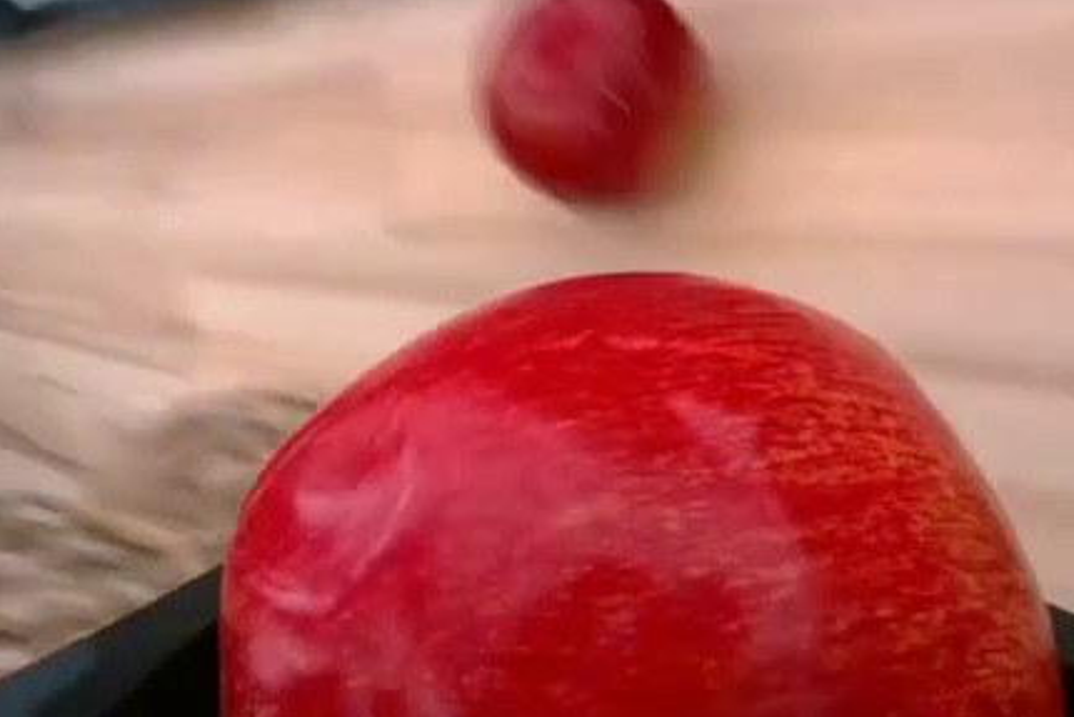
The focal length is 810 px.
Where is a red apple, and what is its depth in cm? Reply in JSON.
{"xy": [645, 570], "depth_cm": 6.0}
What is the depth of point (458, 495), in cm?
6.4
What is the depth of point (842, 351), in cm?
7.5
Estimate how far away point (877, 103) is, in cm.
22.3
